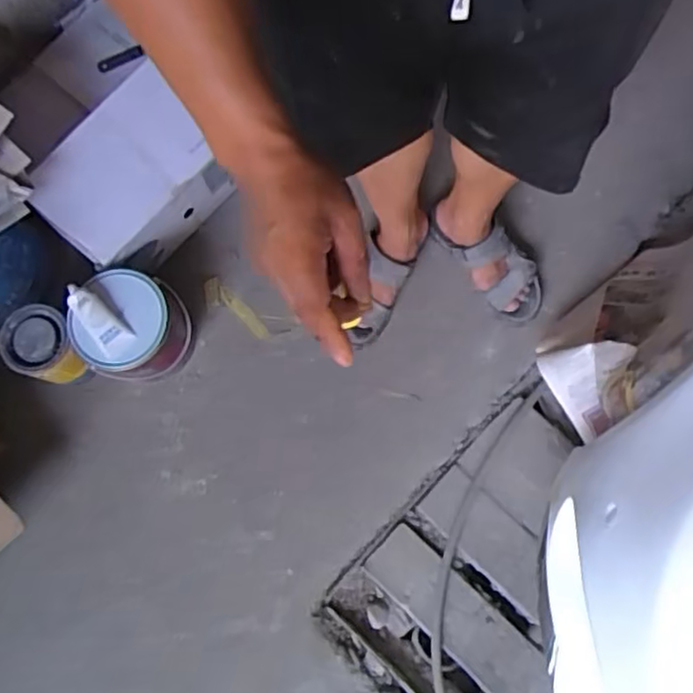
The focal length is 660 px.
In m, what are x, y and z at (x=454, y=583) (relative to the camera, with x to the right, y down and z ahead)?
(0.175, 0.384, 1.066)

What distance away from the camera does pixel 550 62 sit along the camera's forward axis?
57.4 centimetres

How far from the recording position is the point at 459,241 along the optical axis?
1.111 meters

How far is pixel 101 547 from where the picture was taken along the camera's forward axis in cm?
106.5

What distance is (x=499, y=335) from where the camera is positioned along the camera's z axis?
1.150 metres

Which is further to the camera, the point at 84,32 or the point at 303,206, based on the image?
the point at 84,32

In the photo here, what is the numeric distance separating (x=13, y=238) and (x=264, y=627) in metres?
0.748

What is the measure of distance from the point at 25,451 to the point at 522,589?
0.901 m

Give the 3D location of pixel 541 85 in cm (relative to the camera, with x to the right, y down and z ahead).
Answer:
(18.0, -24.1, 60.8)

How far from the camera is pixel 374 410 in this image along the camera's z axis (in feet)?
3.712

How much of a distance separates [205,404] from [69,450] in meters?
0.233

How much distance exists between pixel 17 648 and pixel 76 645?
87 mm

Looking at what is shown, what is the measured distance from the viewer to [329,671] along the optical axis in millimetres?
1067

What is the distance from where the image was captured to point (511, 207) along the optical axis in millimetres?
1174

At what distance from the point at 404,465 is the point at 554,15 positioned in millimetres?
768

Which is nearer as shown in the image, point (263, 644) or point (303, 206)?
point (303, 206)

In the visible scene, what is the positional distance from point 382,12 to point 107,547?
906mm

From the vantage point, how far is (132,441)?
3.636 ft

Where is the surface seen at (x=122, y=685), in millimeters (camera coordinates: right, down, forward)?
(-360, 545, 1057)

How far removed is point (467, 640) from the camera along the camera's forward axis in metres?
1.053
